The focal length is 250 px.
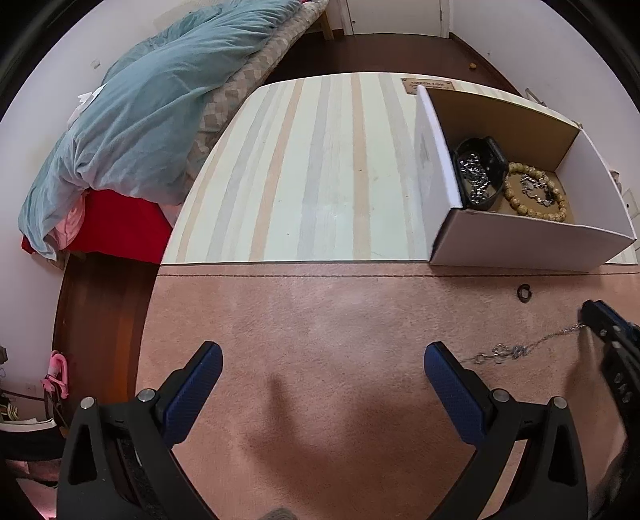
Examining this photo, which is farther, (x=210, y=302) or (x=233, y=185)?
(x=233, y=185)

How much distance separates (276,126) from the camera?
0.249m

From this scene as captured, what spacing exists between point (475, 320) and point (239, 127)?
33.1 cm

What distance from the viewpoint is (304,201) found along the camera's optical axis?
0.199 meters

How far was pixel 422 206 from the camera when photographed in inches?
6.70

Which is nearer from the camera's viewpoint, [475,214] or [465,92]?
[475,214]

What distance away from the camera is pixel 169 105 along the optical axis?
22.0cm

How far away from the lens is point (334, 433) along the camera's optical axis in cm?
13.3

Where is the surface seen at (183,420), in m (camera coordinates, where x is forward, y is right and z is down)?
(0.065, -0.049, 0.053)

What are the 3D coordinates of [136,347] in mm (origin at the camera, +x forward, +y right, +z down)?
(694, -695, 283)

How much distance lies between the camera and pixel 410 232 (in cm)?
17.1

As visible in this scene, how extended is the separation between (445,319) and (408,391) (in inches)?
2.06

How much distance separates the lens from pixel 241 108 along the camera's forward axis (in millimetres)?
290

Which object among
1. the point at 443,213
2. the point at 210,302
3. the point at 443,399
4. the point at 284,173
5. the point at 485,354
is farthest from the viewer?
the point at 284,173

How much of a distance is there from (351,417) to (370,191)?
168mm

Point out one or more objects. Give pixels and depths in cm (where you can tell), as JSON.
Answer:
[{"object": "wooden bead bracelet", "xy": [533, 192]}, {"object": "black tray", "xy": [480, 172], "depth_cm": 16.5}, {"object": "striped cloth", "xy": [320, 167], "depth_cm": 21.0}, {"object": "teal duvet", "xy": [140, 120], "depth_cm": 20.0}]

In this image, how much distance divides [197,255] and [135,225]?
0.304 meters

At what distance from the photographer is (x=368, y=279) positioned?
16.5 cm
